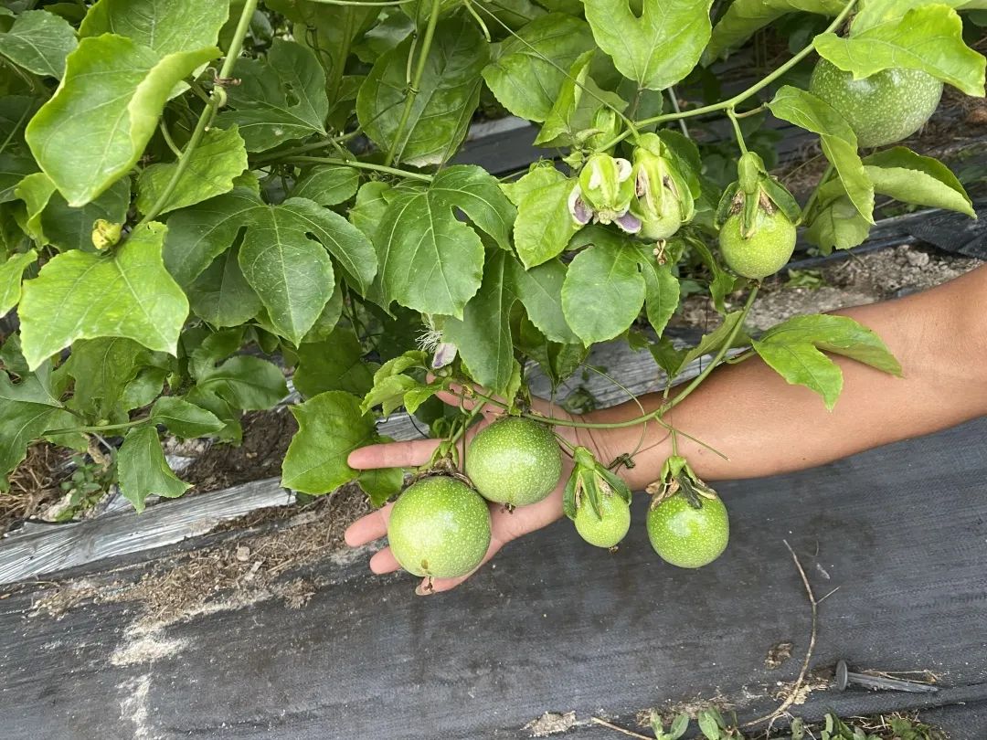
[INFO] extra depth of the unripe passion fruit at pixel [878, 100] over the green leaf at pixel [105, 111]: 6cm
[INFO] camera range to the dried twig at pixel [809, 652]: 83cm
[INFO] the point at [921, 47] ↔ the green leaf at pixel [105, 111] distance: 38cm
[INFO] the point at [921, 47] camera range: 42cm
